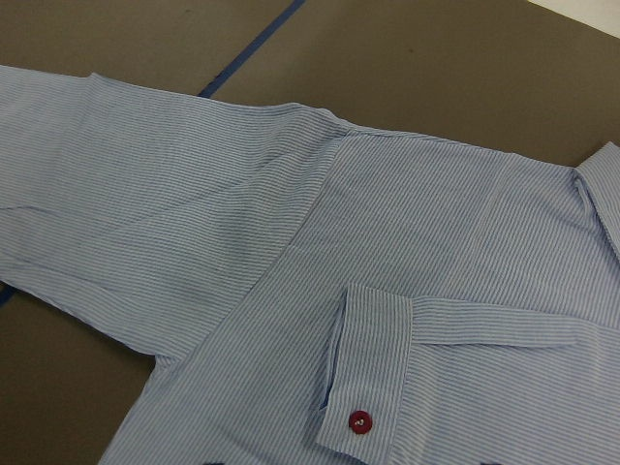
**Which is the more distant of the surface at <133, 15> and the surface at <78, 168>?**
When the surface at <133, 15> and the surface at <78, 168> are compared by camera distance, the farther is the surface at <133, 15>.

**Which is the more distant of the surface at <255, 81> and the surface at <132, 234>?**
When the surface at <255, 81> and the surface at <132, 234> are compared by camera distance, the farther is the surface at <255, 81>.

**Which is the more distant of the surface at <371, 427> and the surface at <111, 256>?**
When the surface at <371, 427> and the surface at <111, 256> are compared by camera distance, the farther is the surface at <111, 256>.

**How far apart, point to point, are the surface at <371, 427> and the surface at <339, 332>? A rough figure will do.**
Going straight from the surface at <371, 427> to the surface at <339, 332> covers 60 mm.

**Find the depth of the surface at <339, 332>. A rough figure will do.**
The camera depth at the surface at <339, 332> is 292 mm.

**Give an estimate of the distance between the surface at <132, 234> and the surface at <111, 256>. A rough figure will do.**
Measured point to point, the surface at <132, 234> and the surface at <111, 256> are 20 mm apart.

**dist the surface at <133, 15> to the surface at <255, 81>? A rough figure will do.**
Straight-line distance, the surface at <133, 15> to the surface at <255, 81>: 146 mm.

